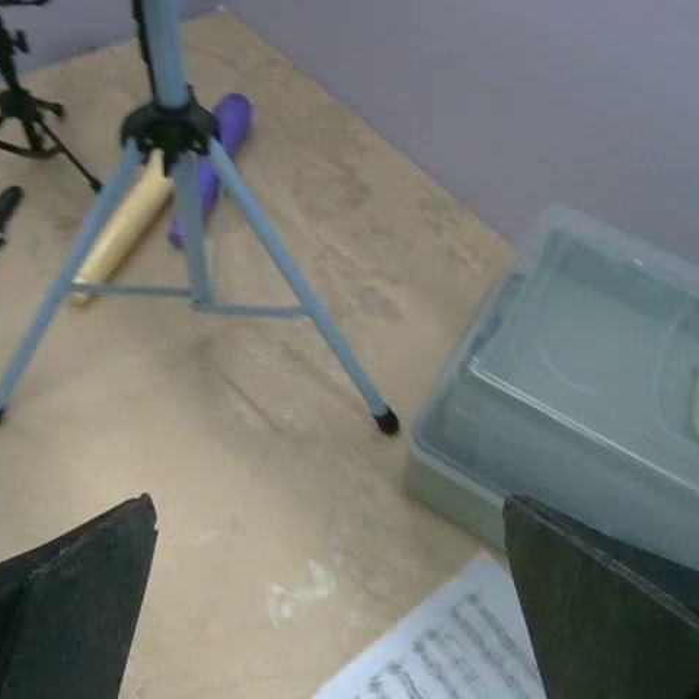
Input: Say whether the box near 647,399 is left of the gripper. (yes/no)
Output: No
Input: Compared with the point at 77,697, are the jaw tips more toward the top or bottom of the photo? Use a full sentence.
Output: The jaw tips are closer to the top edge than the point at 77,697.
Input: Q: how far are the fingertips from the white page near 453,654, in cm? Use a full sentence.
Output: The separation between the fingertips and the white page near 453,654 measures 41.9 cm.
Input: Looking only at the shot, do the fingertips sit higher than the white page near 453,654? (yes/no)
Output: Yes.
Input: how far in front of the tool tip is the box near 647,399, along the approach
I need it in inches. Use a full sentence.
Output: To be level with the box near 647,399, the gripper must still advance 7.4 in.
